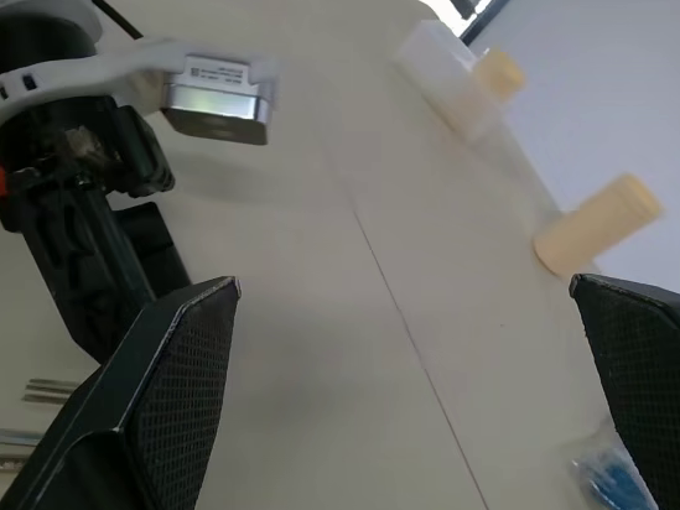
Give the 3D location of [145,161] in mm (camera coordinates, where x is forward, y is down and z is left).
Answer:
(168, -32, 67)

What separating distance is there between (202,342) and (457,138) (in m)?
0.587

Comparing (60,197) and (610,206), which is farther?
(610,206)

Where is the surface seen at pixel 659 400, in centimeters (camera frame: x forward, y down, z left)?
(7.4, 2.2, -4.9)

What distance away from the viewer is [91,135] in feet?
0.526

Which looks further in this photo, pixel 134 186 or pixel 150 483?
pixel 134 186

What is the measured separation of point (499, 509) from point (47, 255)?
29.6cm

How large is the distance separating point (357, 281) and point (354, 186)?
0.322 feet

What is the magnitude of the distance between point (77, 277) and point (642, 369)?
15.1 centimetres

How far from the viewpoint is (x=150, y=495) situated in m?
0.062

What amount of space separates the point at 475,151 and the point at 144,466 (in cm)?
62.5

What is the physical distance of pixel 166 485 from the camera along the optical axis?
65 millimetres

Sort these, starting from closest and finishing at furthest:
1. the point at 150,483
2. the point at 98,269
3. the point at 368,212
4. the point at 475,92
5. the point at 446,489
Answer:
1. the point at 150,483
2. the point at 98,269
3. the point at 446,489
4. the point at 368,212
5. the point at 475,92

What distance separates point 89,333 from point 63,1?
115 mm

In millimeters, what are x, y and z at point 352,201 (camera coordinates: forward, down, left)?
(395, -43, -10)

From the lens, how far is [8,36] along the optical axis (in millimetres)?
161

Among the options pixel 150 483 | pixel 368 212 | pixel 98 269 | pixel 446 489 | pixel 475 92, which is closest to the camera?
pixel 150 483

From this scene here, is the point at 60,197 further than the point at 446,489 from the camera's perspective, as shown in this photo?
No

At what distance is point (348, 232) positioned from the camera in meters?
0.370

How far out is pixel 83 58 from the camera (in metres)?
0.166

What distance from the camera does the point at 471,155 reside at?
2.024 feet

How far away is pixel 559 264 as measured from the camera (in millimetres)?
563

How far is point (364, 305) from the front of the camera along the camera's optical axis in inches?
13.31
